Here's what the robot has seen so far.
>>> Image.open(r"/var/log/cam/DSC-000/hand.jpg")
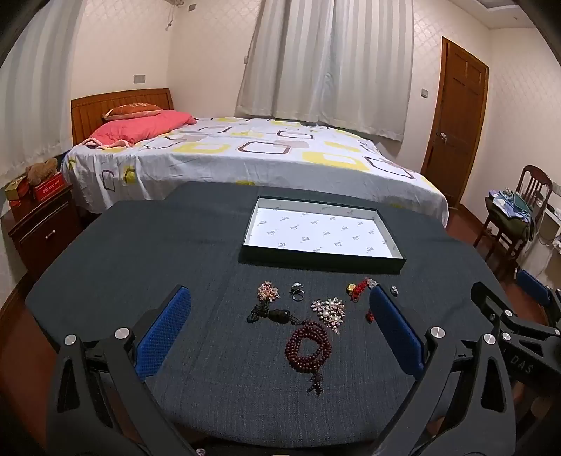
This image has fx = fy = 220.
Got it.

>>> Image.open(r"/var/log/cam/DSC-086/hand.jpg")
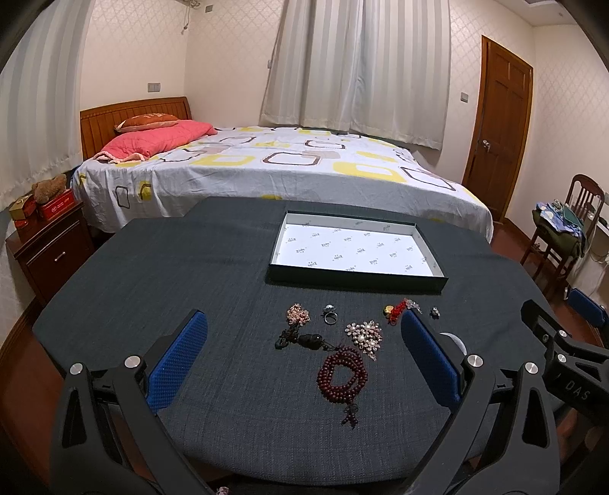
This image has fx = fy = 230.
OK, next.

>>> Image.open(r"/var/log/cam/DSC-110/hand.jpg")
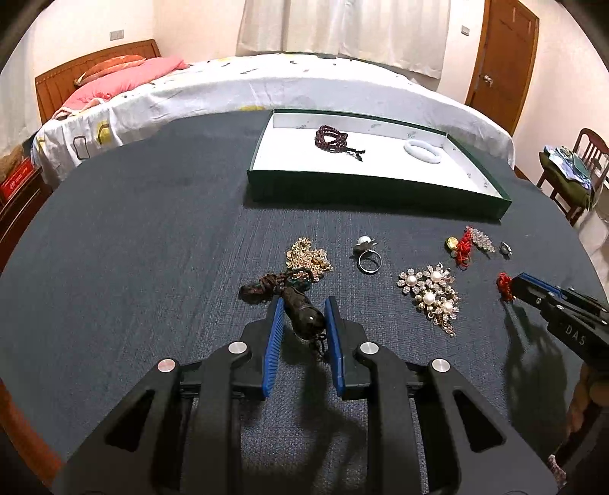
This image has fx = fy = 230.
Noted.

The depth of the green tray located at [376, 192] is 21.5 cm.
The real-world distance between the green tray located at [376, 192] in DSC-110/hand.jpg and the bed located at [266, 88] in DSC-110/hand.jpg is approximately 46.6 cm.
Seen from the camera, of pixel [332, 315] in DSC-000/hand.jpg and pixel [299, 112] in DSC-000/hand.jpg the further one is pixel [299, 112] in DSC-000/hand.jpg.
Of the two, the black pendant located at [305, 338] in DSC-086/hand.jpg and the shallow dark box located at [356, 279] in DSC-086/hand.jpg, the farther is the shallow dark box.
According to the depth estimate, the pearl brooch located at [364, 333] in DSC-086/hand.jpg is 30.4 cm from the camera.
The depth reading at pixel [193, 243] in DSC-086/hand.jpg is 46.6 cm.
